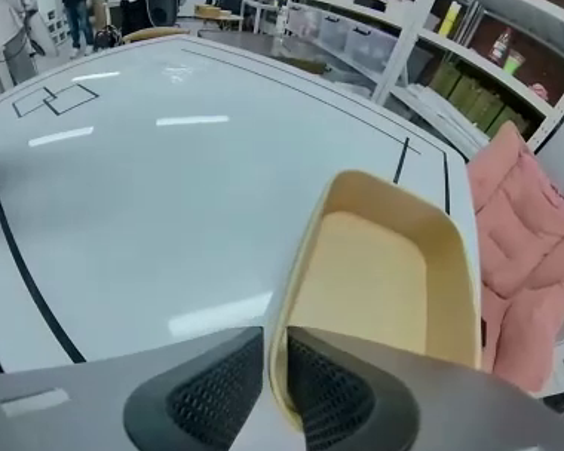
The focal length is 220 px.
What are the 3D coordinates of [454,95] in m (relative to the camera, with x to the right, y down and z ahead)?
(1.175, -0.860, 1.169)

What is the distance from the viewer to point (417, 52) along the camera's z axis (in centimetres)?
133.6

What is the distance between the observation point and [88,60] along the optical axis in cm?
33.7

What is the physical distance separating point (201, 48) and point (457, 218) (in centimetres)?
63.6

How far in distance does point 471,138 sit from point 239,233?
1.490 m

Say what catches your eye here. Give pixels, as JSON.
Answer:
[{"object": "pink chair", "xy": [530, 229]}, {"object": "yellow container", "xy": [379, 275]}]

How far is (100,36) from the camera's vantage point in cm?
189.4

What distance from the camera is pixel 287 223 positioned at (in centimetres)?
19.1

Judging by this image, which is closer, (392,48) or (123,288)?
(123,288)

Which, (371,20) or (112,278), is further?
(371,20)

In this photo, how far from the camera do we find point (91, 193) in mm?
164

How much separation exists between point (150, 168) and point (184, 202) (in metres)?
0.059

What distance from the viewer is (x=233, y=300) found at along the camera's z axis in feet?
0.473

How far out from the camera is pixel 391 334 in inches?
5.67

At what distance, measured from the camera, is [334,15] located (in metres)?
1.486

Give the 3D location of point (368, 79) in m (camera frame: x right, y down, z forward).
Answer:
(0.810, -1.337, 1.769)

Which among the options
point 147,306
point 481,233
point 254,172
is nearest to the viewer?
point 147,306

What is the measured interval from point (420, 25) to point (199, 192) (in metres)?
1.744
